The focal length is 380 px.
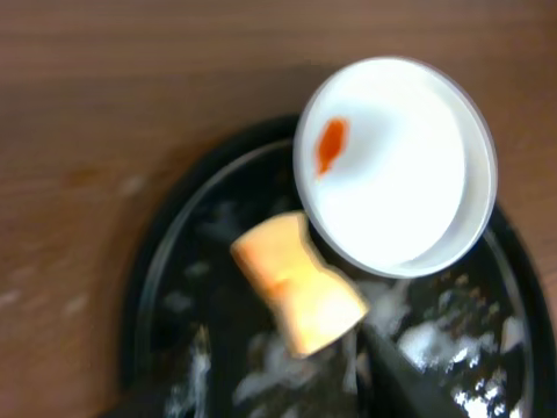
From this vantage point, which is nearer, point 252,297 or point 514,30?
point 252,297

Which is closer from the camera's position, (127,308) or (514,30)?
(127,308)

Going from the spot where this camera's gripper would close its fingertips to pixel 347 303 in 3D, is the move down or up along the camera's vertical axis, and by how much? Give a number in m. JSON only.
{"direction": "down", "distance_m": 0.033}

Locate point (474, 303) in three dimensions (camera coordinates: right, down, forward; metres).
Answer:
(0.176, 0.085, 0.334)

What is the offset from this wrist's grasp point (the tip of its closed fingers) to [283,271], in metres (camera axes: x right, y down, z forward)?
(0.003, 0.009, 0.164)

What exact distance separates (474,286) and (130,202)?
0.995ft

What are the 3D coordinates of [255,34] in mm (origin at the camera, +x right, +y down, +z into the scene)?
(-21, -167, 360)

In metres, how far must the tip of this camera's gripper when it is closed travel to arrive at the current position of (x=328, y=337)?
0.174

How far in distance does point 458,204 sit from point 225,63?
25.0 cm

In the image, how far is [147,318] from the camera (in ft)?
0.829

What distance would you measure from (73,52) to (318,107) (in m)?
0.200

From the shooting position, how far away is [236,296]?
0.275 meters

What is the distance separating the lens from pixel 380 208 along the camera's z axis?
32.8cm

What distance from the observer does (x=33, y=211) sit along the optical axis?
25.7 centimetres

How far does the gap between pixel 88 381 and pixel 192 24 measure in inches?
11.71

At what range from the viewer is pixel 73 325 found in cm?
24.3

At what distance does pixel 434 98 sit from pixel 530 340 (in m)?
0.239

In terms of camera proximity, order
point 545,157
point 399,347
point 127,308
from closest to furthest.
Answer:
point 127,308 < point 399,347 < point 545,157

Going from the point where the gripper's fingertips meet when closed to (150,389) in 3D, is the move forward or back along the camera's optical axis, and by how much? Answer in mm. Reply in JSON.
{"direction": "back", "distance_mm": 32}

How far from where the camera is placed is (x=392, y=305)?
0.310 m

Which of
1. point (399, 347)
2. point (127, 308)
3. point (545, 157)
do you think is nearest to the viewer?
point (127, 308)

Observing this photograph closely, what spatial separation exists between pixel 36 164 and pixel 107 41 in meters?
0.120

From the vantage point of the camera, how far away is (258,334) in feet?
0.889

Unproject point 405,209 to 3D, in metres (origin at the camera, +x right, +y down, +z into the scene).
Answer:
(0.114, 0.001, 0.335)

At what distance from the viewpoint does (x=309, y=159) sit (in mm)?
304

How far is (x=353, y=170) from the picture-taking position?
1.070 feet

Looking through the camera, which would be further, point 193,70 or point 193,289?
point 193,70
